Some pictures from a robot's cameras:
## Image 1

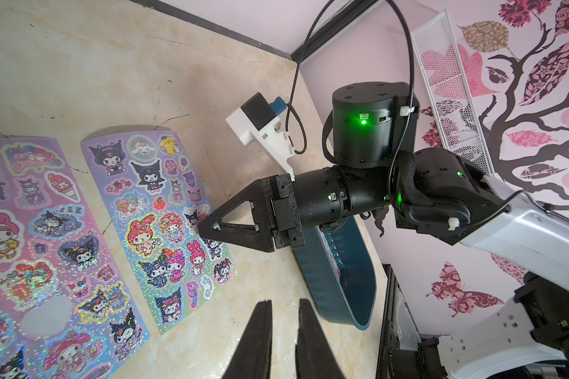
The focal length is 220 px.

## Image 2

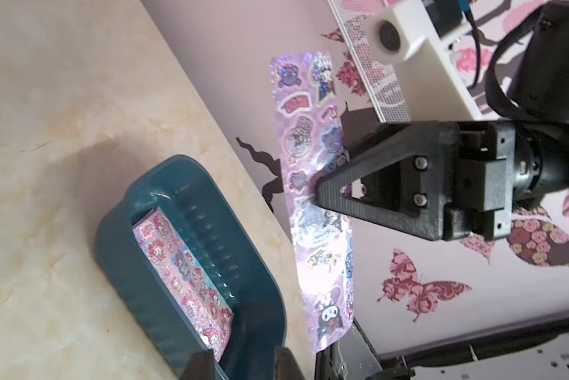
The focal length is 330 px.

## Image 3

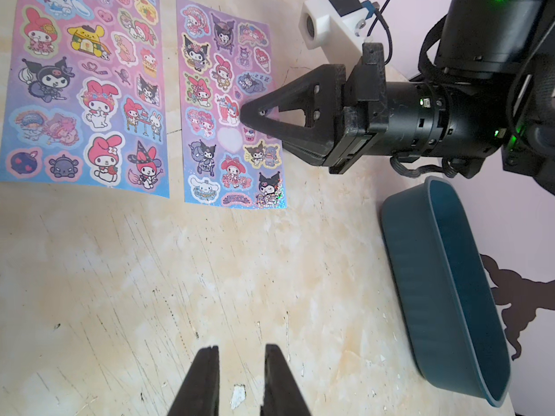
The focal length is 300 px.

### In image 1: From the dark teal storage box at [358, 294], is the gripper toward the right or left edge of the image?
Left

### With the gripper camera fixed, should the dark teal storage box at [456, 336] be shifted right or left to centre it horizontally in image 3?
Left

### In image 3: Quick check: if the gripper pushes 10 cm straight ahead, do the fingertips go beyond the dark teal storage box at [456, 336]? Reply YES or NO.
NO

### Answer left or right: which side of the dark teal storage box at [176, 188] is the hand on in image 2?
Right

